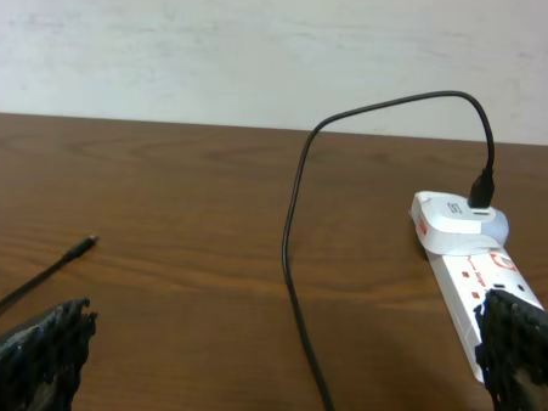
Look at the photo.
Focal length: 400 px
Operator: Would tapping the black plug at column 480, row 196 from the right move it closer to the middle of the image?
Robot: Yes
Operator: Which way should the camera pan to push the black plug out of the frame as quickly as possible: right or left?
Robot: Left
